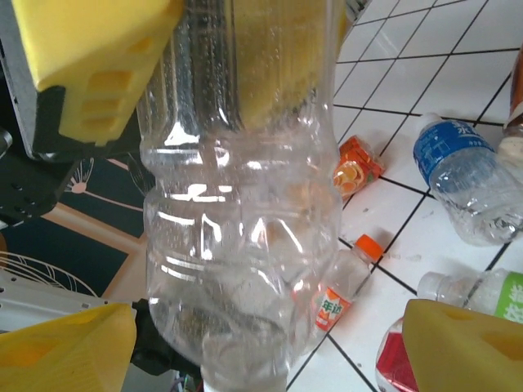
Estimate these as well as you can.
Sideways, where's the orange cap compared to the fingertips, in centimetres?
right by 11.4 cm
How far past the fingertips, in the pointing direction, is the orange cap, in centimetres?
23.4 cm
